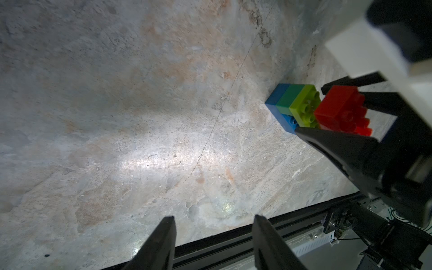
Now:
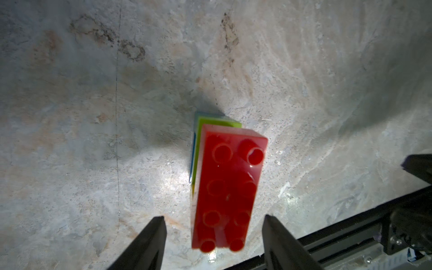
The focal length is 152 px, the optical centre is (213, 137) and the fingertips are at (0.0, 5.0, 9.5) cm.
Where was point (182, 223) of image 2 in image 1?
[235, 179]
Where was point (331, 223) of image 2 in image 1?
[307, 206]
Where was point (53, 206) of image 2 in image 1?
[156, 133]
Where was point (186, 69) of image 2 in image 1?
[285, 68]
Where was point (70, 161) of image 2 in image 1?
[188, 99]
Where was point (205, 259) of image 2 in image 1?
[235, 215]
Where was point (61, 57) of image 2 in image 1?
[224, 16]
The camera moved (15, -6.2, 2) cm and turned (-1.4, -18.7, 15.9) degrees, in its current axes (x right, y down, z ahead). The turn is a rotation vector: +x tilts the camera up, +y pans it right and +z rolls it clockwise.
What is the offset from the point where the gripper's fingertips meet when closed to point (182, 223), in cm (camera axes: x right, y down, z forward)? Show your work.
Same point in image 1: (235, 179)
Lens distortion: small
Without the rotation = (235, 179) rotated by (1.4, 18.7, -15.9) degrees = (301, 164)
Disparity in x = 301 - 182 = 119 px
Pixels from centre = 301 - 213 = 88 px
Depth = (focal length * move right - pixels from centre * move ahead) / disparity = (152 * 15 - 88 * 2) / 119 = (2280 - 176) / 119 = 2104 / 119 = 17.7 cm
Right of the camera ≈ -3.6 cm
Down from the camera ≈ 9.4 cm
From the fingertips = (right, down, depth) - fingertips = (-3.6, 9.4, 17.7) - (0.0, 5.0, 9.5) = (-3.6, 4.4, 8.2) cm
If I closed now, would that point be between the fingertips? no
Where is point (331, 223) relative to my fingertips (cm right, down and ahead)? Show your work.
Same point in image 1: (307, 206)
Lens distortion: small
Without the rotation = (307, 206) rotated by (1.4, 18.7, -15.9) degrees = (418, 179)
Disparity in x = 418 - 331 = 87 px
Pixels from centre = 418 - 213 = 205 px
Depth = (focal length * move right - pixels from centre * move ahead) / disparity = (152 * 15 - 205 * 2) / 87 = (2280 - 410) / 87 = 1870 / 87 = 21.5 cm
Right of the camera ≈ 16.8 cm
Down from the camera ≈ 11.5 cm
From the fingertips = (right, down, depth) - fingertips = (16.8, 11.5, 21.5) - (0.0, 5.0, 9.5) = (16.8, 6.5, 12.0) cm
If I closed now, would that point be between the fingertips? no
